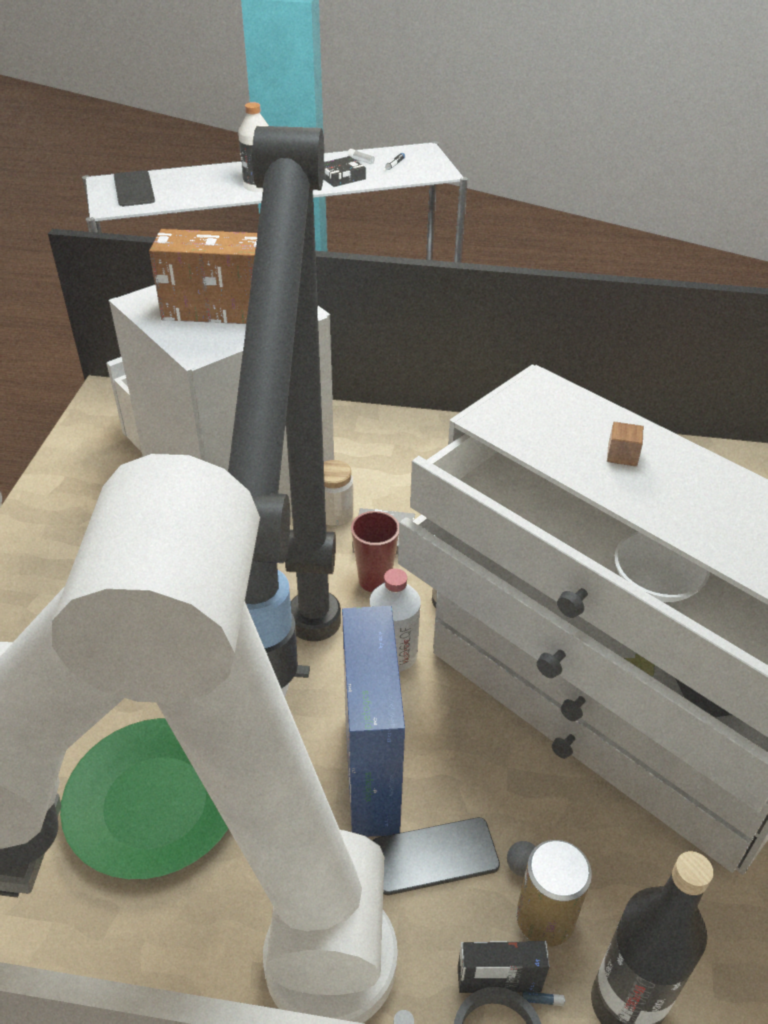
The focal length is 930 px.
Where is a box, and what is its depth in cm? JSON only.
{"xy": [203, 275], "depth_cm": 127.1}
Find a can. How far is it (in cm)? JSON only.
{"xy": [553, 892], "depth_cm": 94.9}
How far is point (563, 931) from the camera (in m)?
1.00
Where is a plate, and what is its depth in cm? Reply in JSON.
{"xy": [139, 805], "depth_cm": 114.4}
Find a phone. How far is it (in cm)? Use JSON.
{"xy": [437, 855], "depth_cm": 109.7}
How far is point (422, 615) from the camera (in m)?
1.38
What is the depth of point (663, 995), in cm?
87.5
